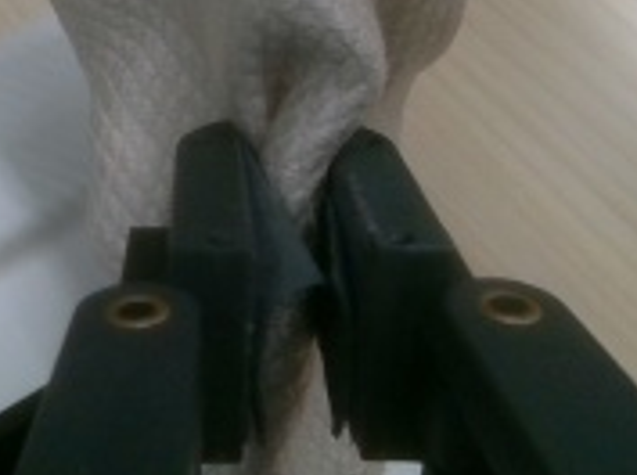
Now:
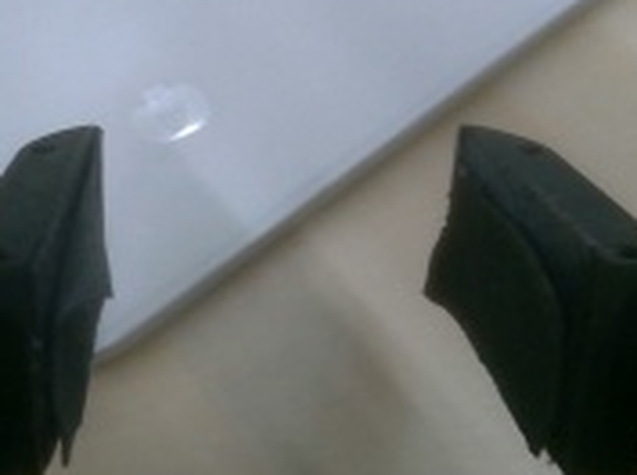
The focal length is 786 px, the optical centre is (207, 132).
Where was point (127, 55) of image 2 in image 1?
out of view
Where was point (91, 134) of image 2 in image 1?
on the gripper
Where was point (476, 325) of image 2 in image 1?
on the gripper
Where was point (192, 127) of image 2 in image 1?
out of view
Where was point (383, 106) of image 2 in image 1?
out of view
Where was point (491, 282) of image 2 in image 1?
on the gripper
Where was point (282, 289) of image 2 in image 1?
out of view
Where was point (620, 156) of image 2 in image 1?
out of view
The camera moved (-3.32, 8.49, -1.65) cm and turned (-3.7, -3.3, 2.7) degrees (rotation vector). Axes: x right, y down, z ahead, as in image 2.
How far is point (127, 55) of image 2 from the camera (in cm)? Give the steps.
In image 1: out of view, so can't triangulate
Depth by eye ≈ 13.7 cm
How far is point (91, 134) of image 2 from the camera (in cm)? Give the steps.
In image 1: it moves with the camera, so can't triangulate
Depth by eye ≈ 9.1 cm
